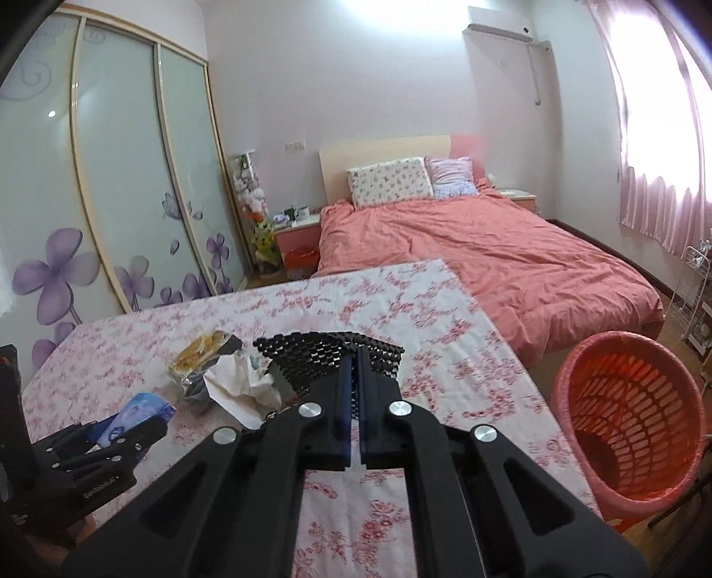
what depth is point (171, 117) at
about 4.2 feet
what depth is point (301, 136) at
about 7.0 feet
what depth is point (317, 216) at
about 7.5 feet
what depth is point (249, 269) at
about 8.4 feet
